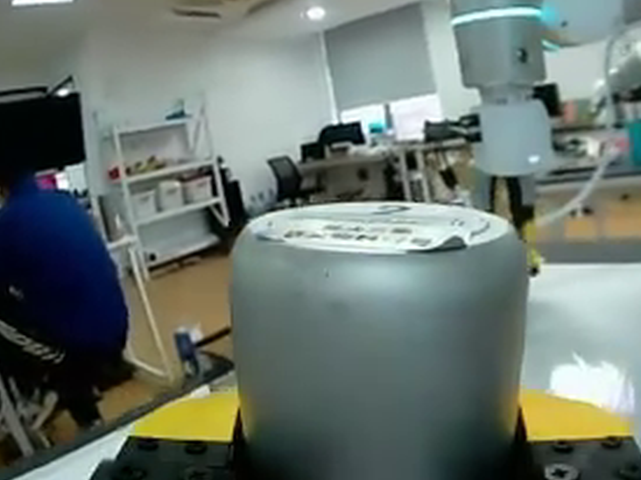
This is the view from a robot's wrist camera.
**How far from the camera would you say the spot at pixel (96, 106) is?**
The depth is 179.9in.

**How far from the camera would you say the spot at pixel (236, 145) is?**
The depth is 219.4in.

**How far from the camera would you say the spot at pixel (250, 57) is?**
The depth is 221.4in.

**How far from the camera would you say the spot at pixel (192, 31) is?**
The depth is 202.1in.

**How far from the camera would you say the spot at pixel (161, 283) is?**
The depth is 172.5in.

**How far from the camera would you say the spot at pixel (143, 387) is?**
The depth is 91.2in.

